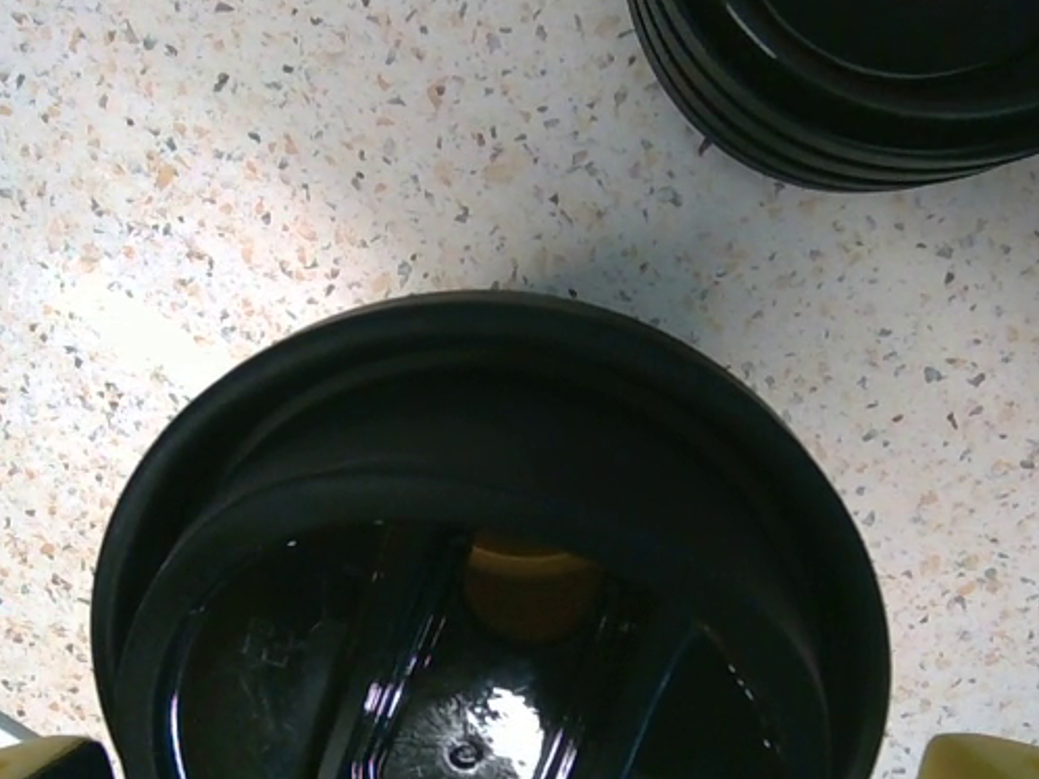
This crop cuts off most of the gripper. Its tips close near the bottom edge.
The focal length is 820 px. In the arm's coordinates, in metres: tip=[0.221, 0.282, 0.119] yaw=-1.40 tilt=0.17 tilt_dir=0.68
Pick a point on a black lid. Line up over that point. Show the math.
Black lid: pixel (494, 650)
Where the gripper would land: (508, 775)
Error right in the image: about 0.000 m
Error up in the image: about 0.021 m
Image right, in the arm's axes = (cos(yaw), sin(yaw)) = (cos(-1.40), sin(-1.40)) = (0.170, -0.985)
Image up, in the arm's axes = (-sin(yaw), cos(yaw)) = (0.985, 0.170)
Move = error right * image right + error up * image up = 0.000 * (0.170, -0.985) + 0.021 * (0.985, 0.170) = (0.021, 0.004) m
Target = tip + move = (0.221, 0.282) + (0.021, 0.004) = (0.242, 0.286) m
Length of the move = sqrt(0.021^2 + 0.004^2) = 0.021 m
Lined up already (within 0.02 m)? 0.021 >= 0.02, so no
